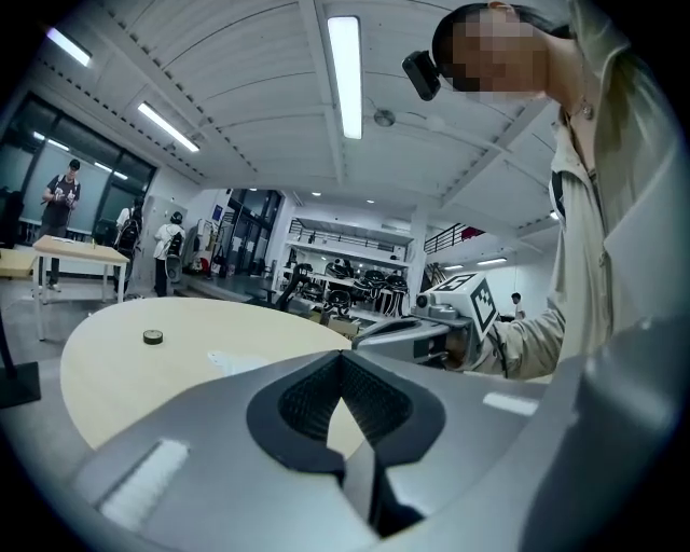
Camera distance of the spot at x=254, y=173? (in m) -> 2.950 m from the camera.
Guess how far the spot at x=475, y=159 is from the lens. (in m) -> It's about 1.524 m away.
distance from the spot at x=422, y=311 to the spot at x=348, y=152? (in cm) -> 267.2 cm or so.
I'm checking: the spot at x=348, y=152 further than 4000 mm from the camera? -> No
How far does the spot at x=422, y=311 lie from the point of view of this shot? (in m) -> It's about 0.216 m away.
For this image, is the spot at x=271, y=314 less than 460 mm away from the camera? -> No
